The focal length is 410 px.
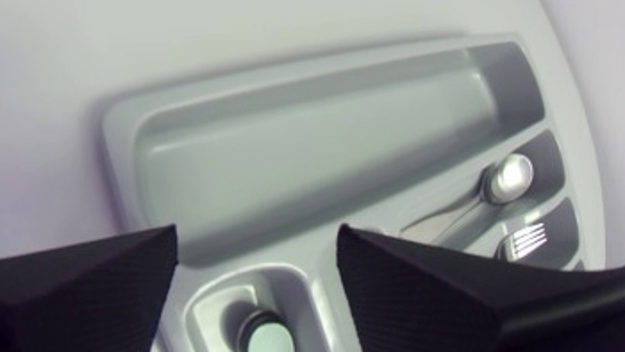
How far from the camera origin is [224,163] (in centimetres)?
21.8

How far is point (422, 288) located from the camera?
0.07 m

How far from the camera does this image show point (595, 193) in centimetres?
51.4

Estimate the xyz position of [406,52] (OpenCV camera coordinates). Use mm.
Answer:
(60, -75, 241)

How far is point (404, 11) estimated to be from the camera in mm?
333

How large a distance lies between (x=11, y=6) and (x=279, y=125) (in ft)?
0.58

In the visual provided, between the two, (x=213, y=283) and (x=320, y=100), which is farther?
(x=320, y=100)

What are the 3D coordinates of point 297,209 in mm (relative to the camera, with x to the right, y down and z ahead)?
(-9, 20, 237)

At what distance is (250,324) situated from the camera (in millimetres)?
199

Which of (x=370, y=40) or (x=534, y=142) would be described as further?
(x=534, y=142)

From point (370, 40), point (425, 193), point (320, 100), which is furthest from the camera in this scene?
point (370, 40)

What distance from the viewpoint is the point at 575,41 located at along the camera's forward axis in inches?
21.62

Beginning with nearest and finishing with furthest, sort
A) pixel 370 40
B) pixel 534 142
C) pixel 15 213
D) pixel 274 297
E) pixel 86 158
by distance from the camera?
pixel 15 213 → pixel 86 158 → pixel 274 297 → pixel 370 40 → pixel 534 142

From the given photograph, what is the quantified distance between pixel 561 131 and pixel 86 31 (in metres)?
0.54

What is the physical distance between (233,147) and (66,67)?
0.337 ft

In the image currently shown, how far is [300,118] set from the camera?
25.0 centimetres

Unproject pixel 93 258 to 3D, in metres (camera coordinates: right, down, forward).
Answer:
(-0.043, 0.018, 0.072)

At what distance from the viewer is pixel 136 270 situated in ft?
0.29

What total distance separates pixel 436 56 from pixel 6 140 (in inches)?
10.70

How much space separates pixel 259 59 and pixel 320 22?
6.4 centimetres

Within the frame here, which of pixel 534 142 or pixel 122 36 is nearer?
pixel 122 36

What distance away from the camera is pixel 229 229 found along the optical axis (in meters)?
0.21

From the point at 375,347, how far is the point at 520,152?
0.32 meters
